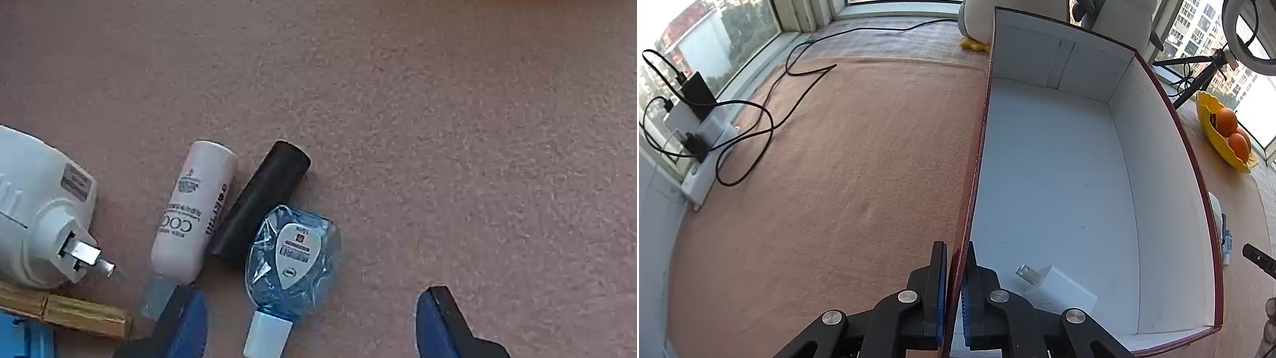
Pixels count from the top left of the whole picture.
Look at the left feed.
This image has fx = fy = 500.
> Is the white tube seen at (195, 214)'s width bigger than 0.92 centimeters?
yes
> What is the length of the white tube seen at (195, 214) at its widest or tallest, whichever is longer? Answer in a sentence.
The actual length of the white tube seen at (195, 214) is close to 5.6 centimeters.
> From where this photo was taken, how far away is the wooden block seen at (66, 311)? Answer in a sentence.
From the viewpoint of this photo, the wooden block seen at (66, 311) is 17.1 centimeters away.
